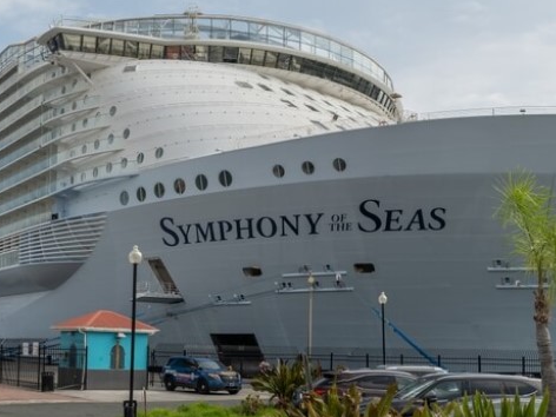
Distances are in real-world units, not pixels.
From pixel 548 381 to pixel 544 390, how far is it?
547 millimetres

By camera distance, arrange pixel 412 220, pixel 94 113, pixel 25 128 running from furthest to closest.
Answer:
pixel 25 128 > pixel 94 113 > pixel 412 220

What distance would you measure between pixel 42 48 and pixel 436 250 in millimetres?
27594

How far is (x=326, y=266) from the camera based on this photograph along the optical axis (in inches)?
1098

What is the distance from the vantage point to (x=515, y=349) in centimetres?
2597

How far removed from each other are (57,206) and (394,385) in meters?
28.6

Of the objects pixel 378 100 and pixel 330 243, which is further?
pixel 378 100

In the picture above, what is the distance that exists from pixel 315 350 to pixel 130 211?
7905mm

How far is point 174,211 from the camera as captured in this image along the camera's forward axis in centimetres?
3046

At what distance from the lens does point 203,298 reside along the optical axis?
3143cm

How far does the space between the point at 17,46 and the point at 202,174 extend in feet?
87.4

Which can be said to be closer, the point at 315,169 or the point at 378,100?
the point at 315,169

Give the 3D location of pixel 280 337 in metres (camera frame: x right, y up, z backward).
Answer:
(0.10, -4.04, -30.21)

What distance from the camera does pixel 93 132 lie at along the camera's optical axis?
3717cm

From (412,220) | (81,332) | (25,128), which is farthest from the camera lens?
(25,128)

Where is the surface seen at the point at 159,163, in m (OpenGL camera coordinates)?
(-3.91, 1.51, -31.89)

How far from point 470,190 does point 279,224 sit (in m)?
5.96

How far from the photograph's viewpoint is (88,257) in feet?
117

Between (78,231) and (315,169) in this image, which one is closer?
(315,169)

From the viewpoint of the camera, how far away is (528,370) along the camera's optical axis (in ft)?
88.8

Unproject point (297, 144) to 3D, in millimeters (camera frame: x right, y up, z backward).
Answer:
(551, 1809, -26900)

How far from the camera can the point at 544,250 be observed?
12.1m

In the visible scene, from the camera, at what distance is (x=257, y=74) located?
39468 mm
